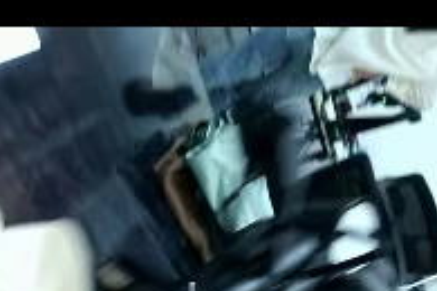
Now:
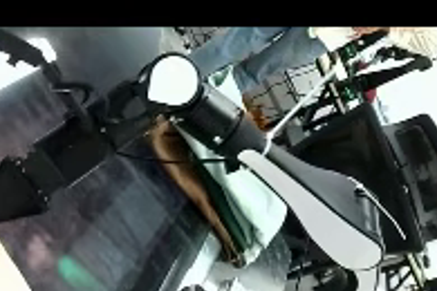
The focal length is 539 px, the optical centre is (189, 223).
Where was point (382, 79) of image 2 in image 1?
[370, 124]
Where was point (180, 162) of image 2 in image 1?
[186, 201]
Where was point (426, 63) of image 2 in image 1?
[416, 116]
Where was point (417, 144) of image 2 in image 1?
[407, 202]
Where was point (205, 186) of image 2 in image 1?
[207, 230]
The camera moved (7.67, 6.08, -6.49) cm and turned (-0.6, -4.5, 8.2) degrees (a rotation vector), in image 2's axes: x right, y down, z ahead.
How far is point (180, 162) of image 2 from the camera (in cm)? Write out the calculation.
In image 1: (186, 201)
Lens distortion: small
Corrected for the turn = (186, 201) rotated by (0.6, 4.5, -8.2) degrees = (225, 193)
Disparity in x = 225 - 180 = 45 px
Pixels from centre = 225 - 189 = 36 px
Depth = (focal length * move right - pixels from centre * move ahead) / disparity = (539 * 7.67 - 36 * (-6.49)) / 45 = (4134.13 - (-233.64)) / 45 = 4367.77 / 45 = 97.1 cm
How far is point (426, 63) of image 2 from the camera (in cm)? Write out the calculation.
In image 1: (416, 116)
Lens distortion: small
Corrected for the turn = (416, 116) rotated by (0.6, 4.5, -8.2) degrees = (449, 71)
Disparity in x = 449 - 426 = 23 px
Pixels from centre = 449 - 189 = 260 px
Depth = (focal length * move right - pixels from centre * move ahead) / disparity = (539 * 7.67 - 260 * (-6.49)) / 23 = (4134.13 - (-1687.4)) / 23 = 5821.53 / 23 = 253.1 cm
